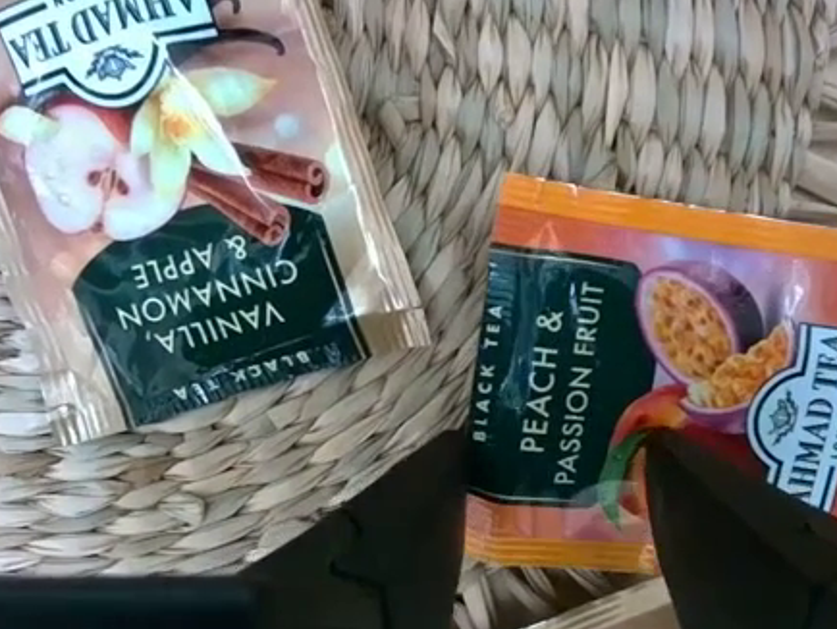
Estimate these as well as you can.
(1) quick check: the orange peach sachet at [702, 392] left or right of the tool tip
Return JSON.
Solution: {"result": "right"}
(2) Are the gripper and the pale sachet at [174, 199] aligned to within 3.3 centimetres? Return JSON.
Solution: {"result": false}
